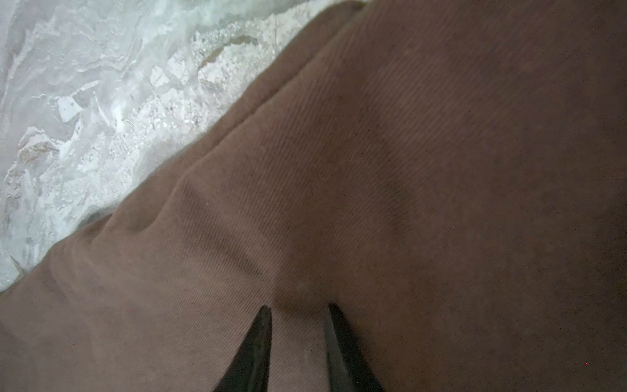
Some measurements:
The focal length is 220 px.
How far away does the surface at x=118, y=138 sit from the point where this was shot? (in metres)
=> 0.154 metres
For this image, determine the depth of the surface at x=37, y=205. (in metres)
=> 0.210 metres
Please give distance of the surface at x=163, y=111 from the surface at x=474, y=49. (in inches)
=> 6.0 inches
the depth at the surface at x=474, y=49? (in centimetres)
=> 7.1 centimetres
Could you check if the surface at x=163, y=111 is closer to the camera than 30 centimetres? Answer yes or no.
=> Yes
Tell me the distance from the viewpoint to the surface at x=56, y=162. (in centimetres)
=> 19.1 centimetres
